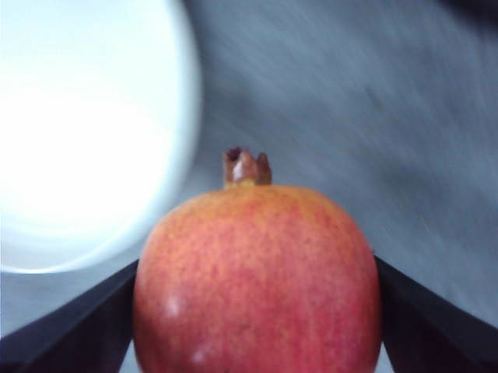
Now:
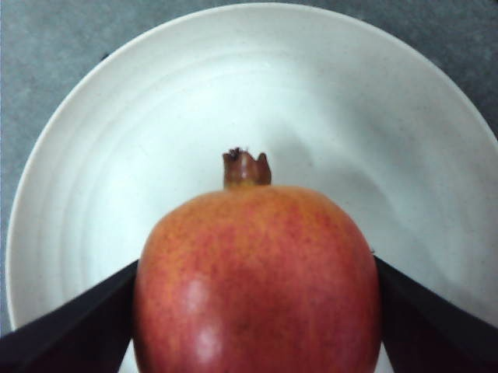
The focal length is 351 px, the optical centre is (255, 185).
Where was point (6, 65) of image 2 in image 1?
out of view
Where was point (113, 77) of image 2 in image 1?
out of view
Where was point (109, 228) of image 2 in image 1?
out of view
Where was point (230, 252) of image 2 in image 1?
moved
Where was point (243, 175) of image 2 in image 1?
moved
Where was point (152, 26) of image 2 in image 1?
out of view
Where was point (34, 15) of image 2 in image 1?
out of view
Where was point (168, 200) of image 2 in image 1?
out of view
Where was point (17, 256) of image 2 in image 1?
out of view
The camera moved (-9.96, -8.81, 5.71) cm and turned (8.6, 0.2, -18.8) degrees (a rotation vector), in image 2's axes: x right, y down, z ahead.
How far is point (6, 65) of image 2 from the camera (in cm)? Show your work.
In image 1: out of view, so can't triangulate
Depth ≈ 18.2 cm
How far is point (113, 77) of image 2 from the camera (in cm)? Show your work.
In image 1: out of view, so can't triangulate
Depth ≈ 14.6 cm
